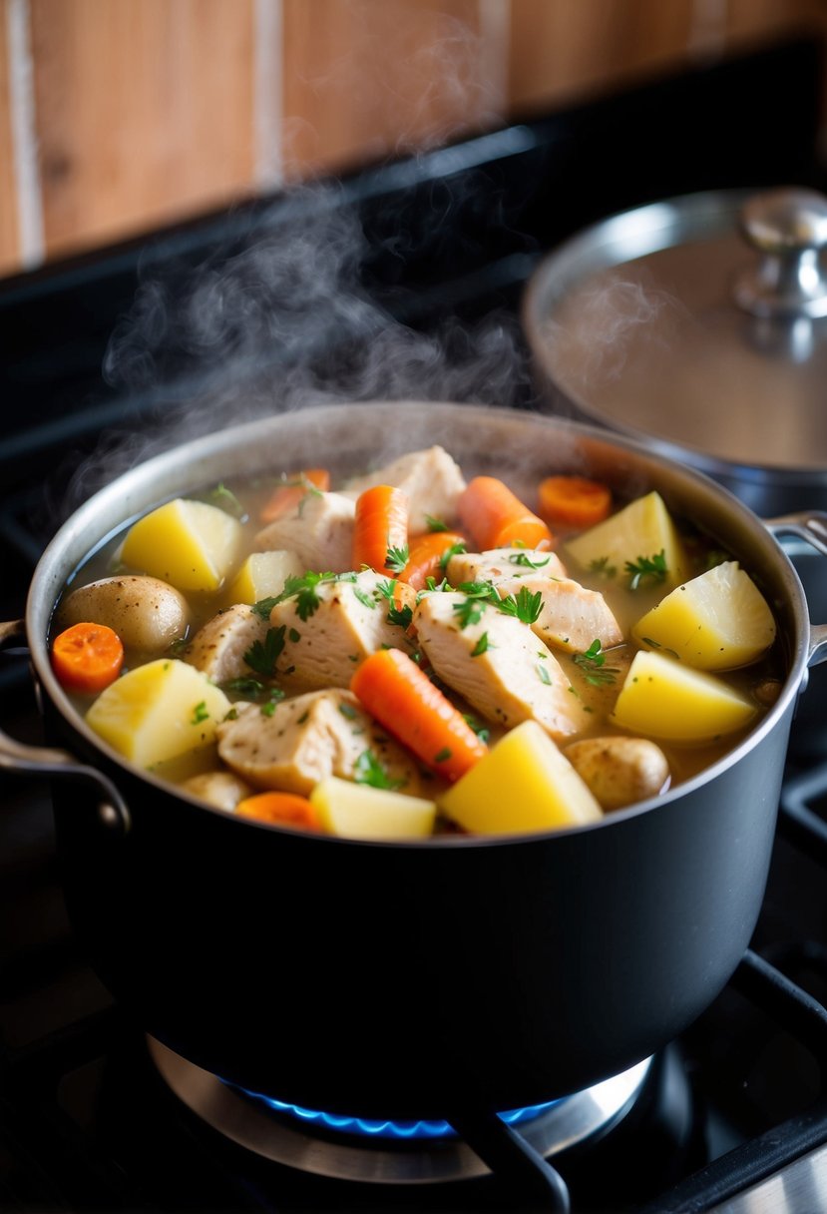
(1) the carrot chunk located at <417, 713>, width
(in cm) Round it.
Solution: 2
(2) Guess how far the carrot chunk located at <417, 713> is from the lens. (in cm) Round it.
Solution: 64
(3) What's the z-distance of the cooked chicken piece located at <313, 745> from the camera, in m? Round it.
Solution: 0.63
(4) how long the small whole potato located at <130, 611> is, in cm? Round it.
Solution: 4
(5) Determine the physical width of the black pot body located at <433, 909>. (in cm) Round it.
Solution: 20
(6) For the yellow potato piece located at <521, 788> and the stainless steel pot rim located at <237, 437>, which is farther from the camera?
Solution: stainless steel pot rim
